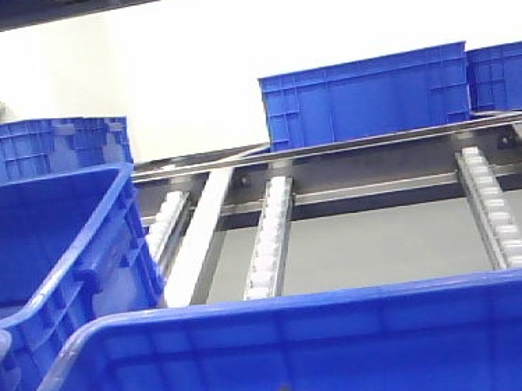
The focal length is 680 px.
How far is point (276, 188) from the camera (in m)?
1.046
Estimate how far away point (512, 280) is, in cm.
42.4
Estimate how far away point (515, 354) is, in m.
0.450
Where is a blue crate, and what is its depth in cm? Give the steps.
Location: (407, 91)
Edge pixels: (266, 114), (465, 80)
Span in the image = √((465 − 266)² + (114 − 80)²) = 202 px
True span ≈ 38.7 cm
Distance from the camera = focal length × true span / span in the image = 680 × 38.7 / 202 = 130.3 cm
